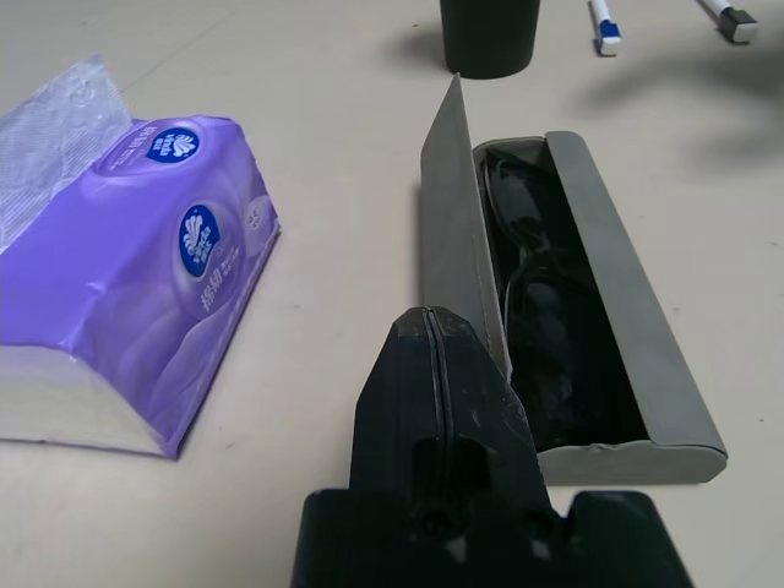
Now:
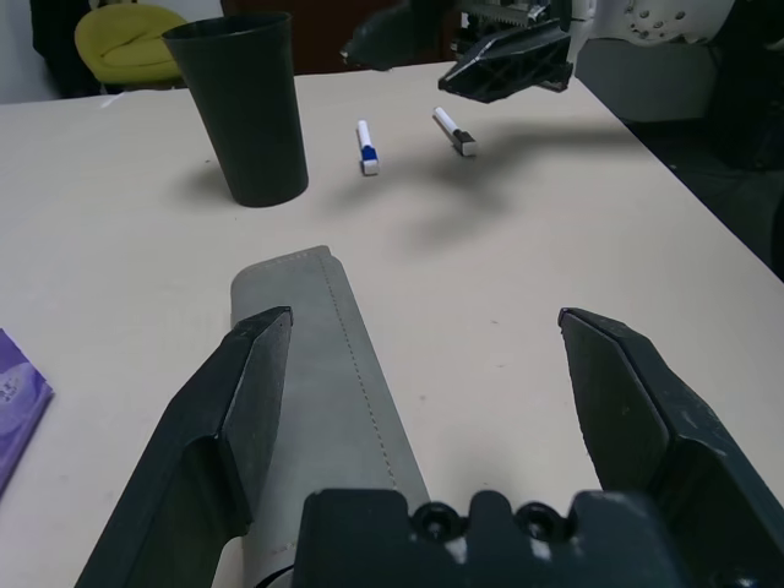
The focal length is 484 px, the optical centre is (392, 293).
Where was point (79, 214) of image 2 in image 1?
[292, 67]
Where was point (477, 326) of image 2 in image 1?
[744, 245]
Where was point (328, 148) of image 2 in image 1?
[555, 22]
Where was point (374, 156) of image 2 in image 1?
[616, 33]
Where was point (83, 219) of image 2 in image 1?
[297, 72]
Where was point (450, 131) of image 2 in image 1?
[716, 10]
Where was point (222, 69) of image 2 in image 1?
out of view
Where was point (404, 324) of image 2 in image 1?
[649, 227]
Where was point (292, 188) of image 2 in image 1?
[512, 63]
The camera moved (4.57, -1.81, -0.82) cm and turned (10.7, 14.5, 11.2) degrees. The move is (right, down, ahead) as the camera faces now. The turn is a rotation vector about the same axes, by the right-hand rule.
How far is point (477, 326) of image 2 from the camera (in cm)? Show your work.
Same point in image 1: (744, 245)
Lens distortion: small
With the camera's turn undone = (744, 245) rotated by (-10.7, -14.5, -11.2) degrees = (576, 289)
Disparity in x = 576 − 477 = 99 px
Pixels from centre = 576 − 392 = 184 px
Depth = (focal length × move right − pixels from centre × move ahead) / disparity = (484 × 4.57 − 184 × (-0.82)) / 99 = (2211.88 − (-150.88)) / 99 = 2362.76 / 99 = 23.9 cm
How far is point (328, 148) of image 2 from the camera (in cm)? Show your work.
Same point in image 1: (555, 22)
Lens distortion: small
With the camera's turn undone = (555, 22) rotated by (-10.7, -14.5, -11.2) degrees = (379, 126)
Disparity in x = 379 − 328 = 51 px
Pixels from centre = 379 − 392 = -13 px
Depth = (focal length × move right − pixels from centre × move ahead) / disparity = (484 × 4.57 − (-13) × (-0.82)) / 51 = (2211.88 − 10.66) / 51 = 2201.22 / 51 = 43.2 cm
